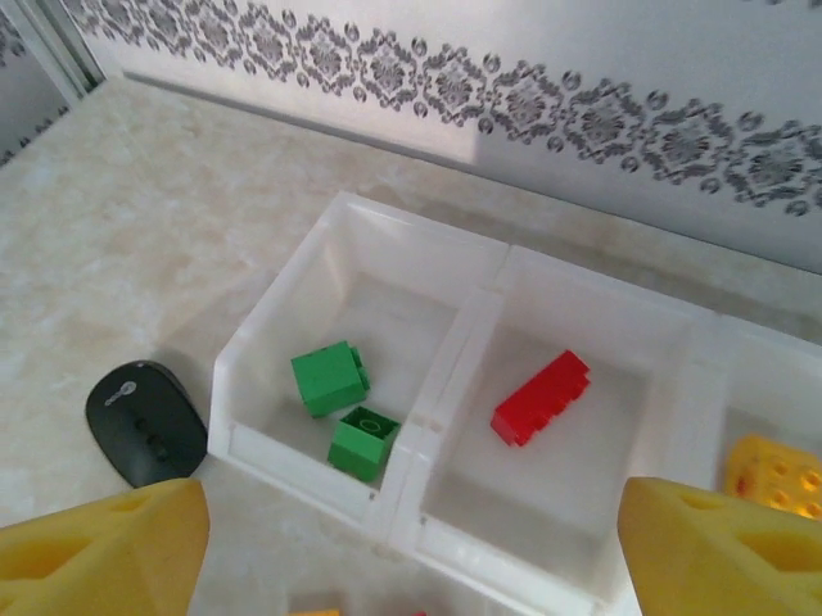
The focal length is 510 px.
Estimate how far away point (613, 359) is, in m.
0.34
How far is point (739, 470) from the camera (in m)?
0.29
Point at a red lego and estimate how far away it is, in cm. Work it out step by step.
Location: (542, 397)
Opposite edges: (499, 436), (584, 361)
Size in pixels = √((584 − 499)² + (436 − 361)²) = 113 px
True size ≈ 7.0 cm
Depth = focal length × true size / size in pixels = 510 × 7.0 / 113 = 31.6 cm
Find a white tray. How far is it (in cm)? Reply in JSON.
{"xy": [424, 225], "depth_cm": 32.1}
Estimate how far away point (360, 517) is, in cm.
27.1
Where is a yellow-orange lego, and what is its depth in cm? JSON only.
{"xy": [777, 474], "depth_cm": 26.6}
